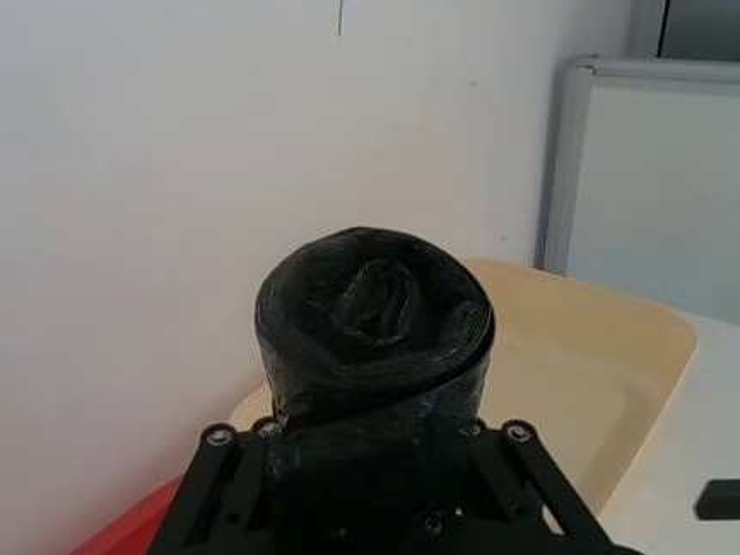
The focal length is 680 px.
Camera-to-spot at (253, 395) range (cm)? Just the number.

52.8

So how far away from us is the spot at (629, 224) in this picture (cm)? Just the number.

95.3

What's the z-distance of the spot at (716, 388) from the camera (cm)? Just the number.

69.6

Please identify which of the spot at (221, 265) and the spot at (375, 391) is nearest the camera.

spot at (375, 391)

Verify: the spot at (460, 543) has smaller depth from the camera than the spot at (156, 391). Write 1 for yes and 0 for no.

1

